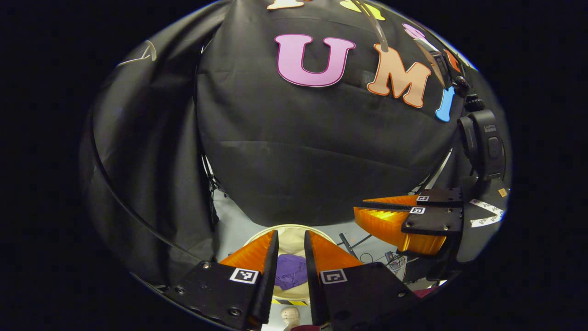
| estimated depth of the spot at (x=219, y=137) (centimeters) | 51.1 |
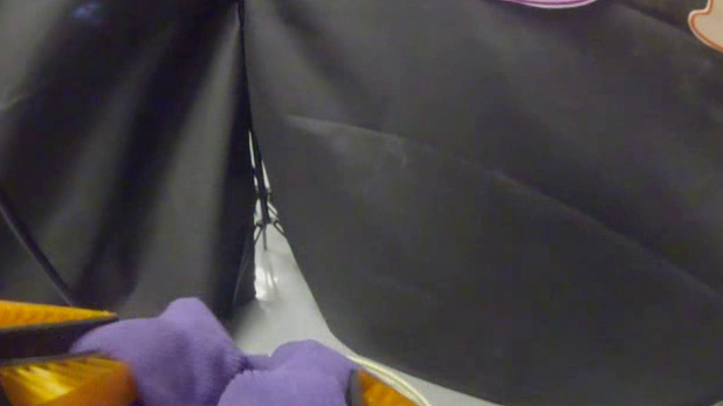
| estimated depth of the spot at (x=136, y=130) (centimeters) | 56.6 |
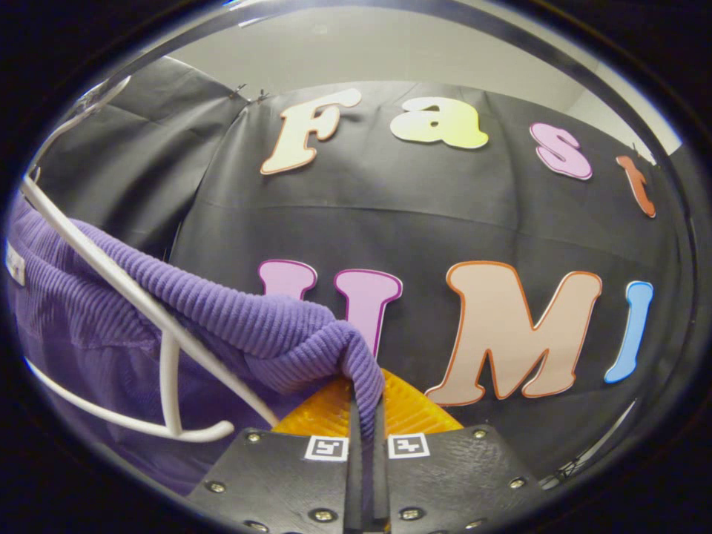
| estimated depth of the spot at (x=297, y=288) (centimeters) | 45.4 |
